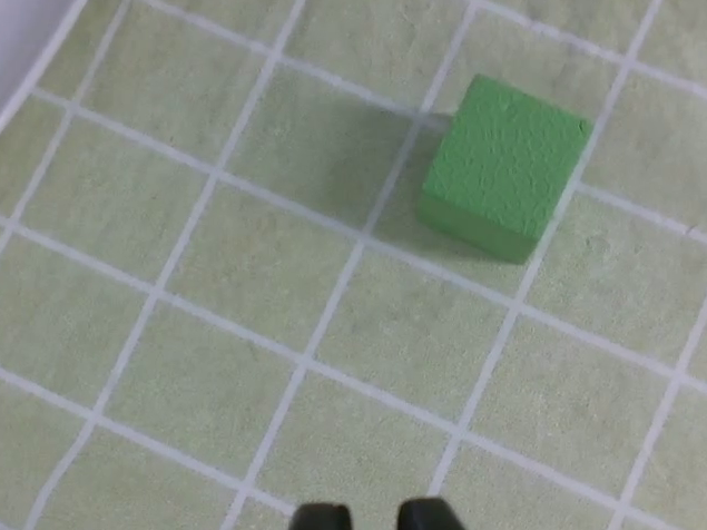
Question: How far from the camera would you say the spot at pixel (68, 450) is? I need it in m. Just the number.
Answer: 0.293

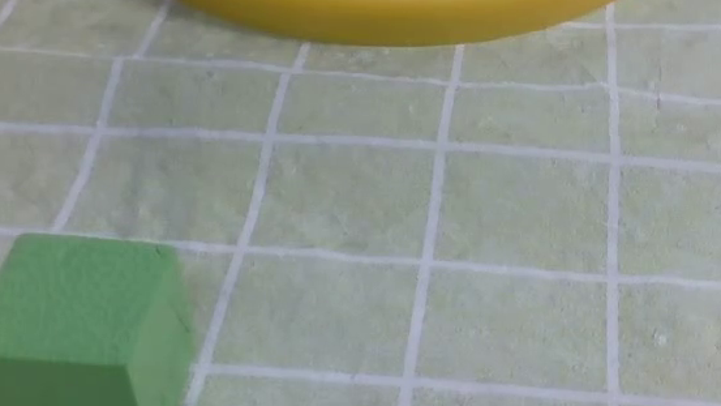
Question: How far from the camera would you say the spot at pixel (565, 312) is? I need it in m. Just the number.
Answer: 0.297

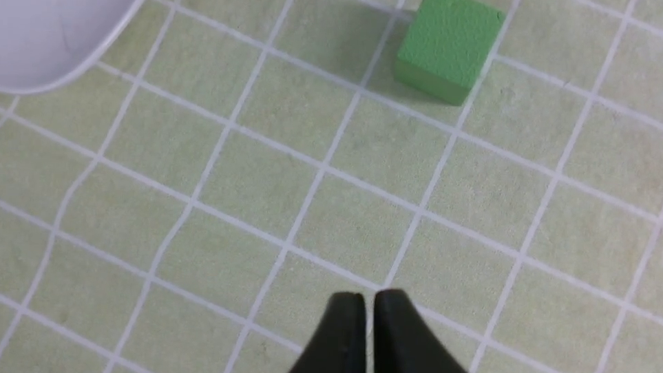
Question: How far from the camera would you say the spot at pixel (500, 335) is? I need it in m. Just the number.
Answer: 0.281

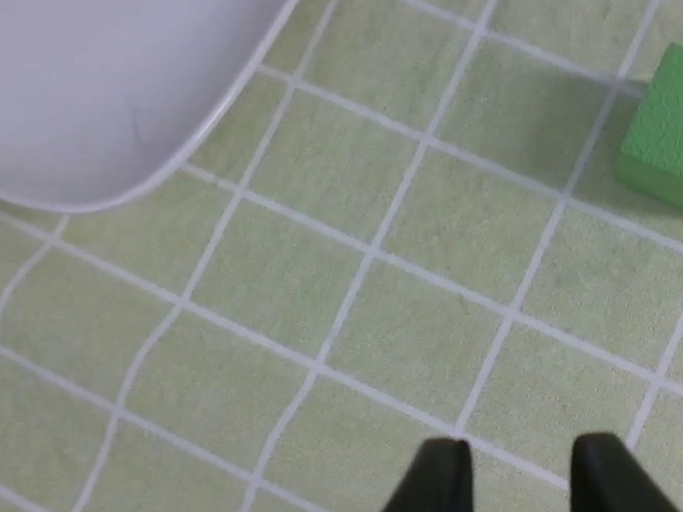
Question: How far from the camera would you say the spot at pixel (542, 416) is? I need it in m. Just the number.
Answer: 0.287

